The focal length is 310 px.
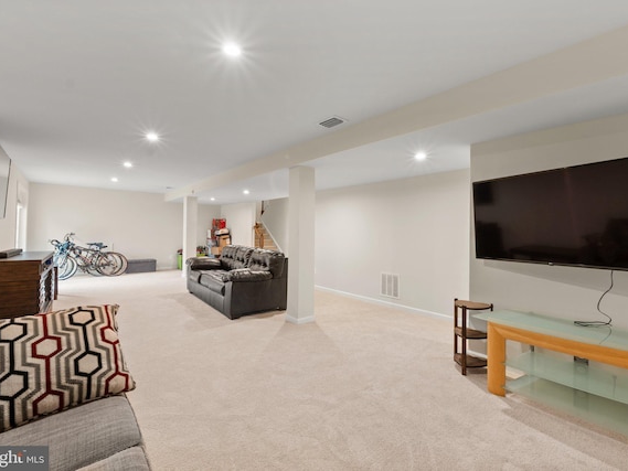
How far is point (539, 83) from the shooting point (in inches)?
82.0

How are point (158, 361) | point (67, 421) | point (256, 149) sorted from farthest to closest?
1. point (256, 149)
2. point (158, 361)
3. point (67, 421)

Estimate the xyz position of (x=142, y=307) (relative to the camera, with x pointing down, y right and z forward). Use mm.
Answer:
(1190, -2826, 5299)

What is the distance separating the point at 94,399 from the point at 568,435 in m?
2.79

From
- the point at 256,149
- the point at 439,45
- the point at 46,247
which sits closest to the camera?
the point at 439,45

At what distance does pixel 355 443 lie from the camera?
6.24 ft

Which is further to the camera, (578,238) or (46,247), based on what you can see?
(46,247)

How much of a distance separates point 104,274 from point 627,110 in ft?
34.6

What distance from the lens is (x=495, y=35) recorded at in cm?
185

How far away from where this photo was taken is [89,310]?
1.76 meters

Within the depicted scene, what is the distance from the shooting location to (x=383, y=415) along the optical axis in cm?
219

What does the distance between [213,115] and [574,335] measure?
3.65m

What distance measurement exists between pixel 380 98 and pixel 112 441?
2.87 m

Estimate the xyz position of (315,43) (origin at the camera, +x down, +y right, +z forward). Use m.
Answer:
(-1.22, 0.01, 1.98)

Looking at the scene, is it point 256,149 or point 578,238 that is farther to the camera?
point 256,149

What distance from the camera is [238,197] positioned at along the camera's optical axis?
28.6ft

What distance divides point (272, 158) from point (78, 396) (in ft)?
12.8

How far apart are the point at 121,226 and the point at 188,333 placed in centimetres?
701

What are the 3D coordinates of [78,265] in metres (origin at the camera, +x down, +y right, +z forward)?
(0.78, -6.13, 8.42)

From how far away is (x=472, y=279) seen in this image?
3224 millimetres

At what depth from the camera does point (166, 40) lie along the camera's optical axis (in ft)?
6.54

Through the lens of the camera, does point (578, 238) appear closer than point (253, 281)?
Yes

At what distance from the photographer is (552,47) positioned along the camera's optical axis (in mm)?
1964
